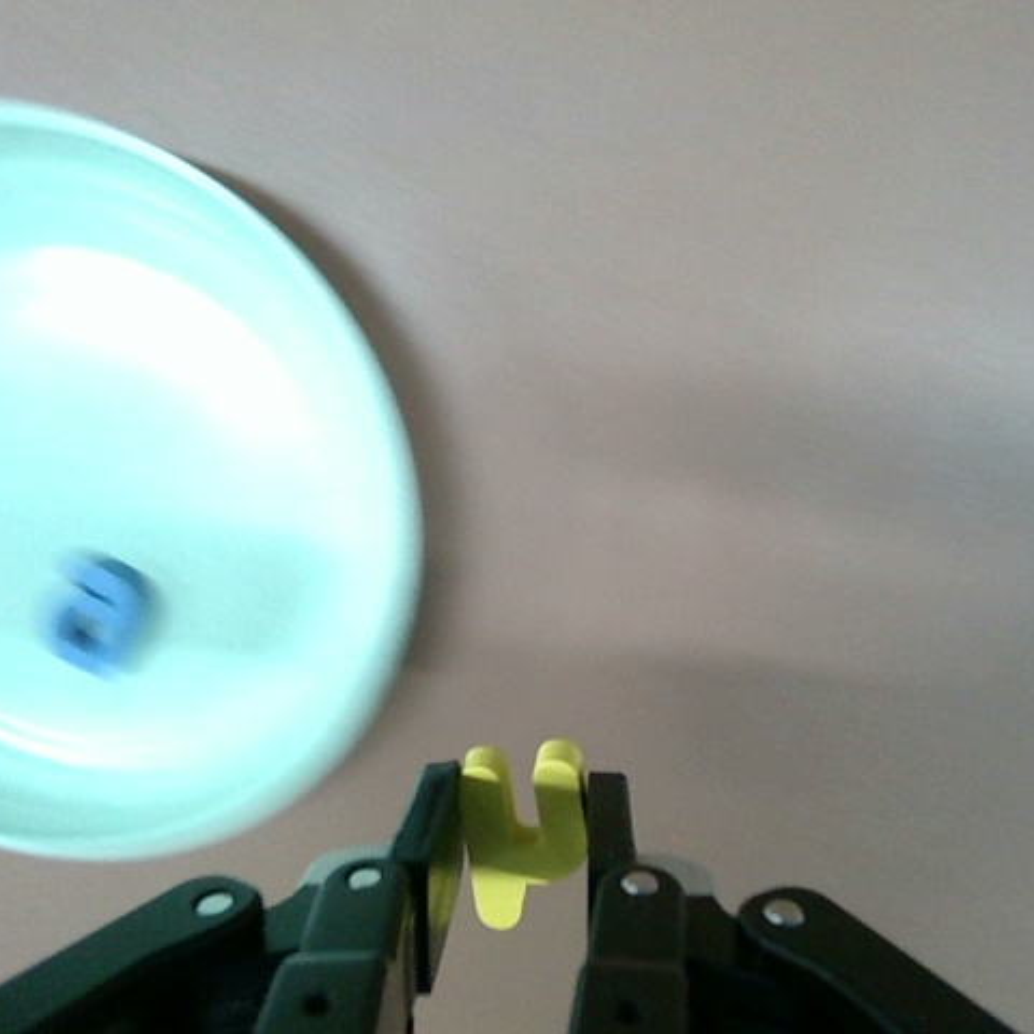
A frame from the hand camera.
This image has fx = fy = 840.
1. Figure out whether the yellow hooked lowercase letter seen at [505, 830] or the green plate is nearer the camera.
Going with the yellow hooked lowercase letter.
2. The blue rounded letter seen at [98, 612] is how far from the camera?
About 24.1 centimeters.
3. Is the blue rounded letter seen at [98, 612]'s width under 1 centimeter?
No
